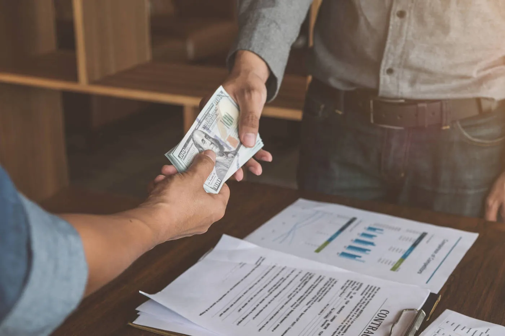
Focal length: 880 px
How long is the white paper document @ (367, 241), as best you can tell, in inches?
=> The physical length of the white paper document @ (367, 241) comes to roughly 10.6 inches.
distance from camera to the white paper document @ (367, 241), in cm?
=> The distance between the lens and the white paper document @ (367, 241) is 117.0 centimetres.
